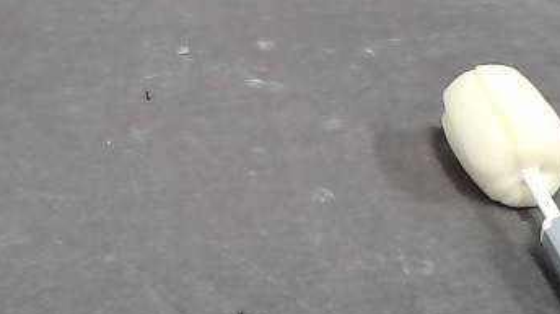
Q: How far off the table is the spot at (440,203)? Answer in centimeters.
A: It's 0.0 centimeters up.
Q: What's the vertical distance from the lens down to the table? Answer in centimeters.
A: The camera is at 21.5 centimeters.
